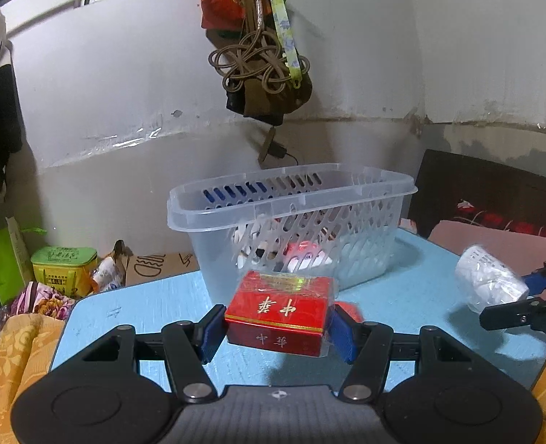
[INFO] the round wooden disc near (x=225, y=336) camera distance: Round wooden disc not visible.
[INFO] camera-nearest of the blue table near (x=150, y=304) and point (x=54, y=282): The blue table near (x=150, y=304).
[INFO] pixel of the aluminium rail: Aluminium rail not visible.
